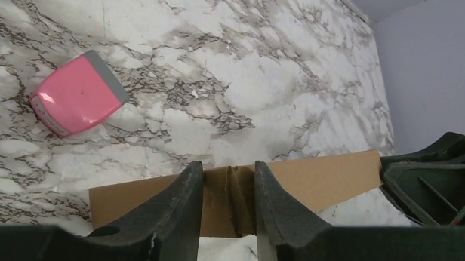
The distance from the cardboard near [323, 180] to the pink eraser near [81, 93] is 6 inches.
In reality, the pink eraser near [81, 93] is 2 inches wide.
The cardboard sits 8 inches from the camera.
